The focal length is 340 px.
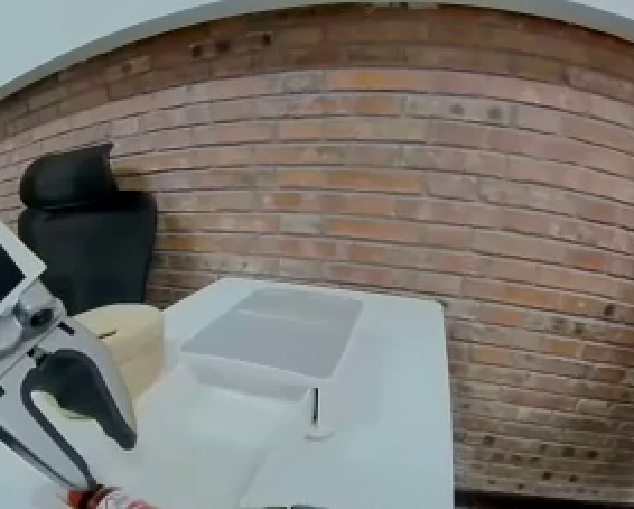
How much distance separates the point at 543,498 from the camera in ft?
2.909

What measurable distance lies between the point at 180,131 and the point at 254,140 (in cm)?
23.1

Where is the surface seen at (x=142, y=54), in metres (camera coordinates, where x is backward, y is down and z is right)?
(-0.917, -0.622, -0.497)

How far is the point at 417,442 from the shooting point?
0.359m

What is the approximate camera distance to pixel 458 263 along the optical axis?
0.845 meters

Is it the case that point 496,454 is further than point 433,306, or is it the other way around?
point 496,454

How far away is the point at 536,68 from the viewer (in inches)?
28.12

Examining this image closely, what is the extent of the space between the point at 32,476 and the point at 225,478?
0.767 ft

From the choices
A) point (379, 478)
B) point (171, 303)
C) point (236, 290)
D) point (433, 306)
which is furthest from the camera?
point (171, 303)

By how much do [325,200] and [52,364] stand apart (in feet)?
2.484

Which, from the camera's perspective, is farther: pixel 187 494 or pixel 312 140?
pixel 312 140

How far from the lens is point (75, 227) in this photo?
2.948 feet

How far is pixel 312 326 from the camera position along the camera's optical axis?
47.6 cm

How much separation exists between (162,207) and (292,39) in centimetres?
59.7

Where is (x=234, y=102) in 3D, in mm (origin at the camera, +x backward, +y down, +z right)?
(-895, -414, -212)

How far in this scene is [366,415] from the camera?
16.06 inches

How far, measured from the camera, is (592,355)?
2.595 ft

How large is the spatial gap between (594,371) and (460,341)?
42.1 cm

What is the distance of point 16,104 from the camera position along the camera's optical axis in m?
1.059

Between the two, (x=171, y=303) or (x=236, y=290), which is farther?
(x=171, y=303)

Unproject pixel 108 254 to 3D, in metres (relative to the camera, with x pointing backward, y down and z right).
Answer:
(-0.895, -0.023, -0.602)

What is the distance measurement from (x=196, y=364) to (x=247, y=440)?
0.117m

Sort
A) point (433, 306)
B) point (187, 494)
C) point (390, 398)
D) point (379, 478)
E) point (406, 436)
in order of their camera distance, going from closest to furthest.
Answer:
point (187, 494) < point (379, 478) < point (406, 436) < point (390, 398) < point (433, 306)
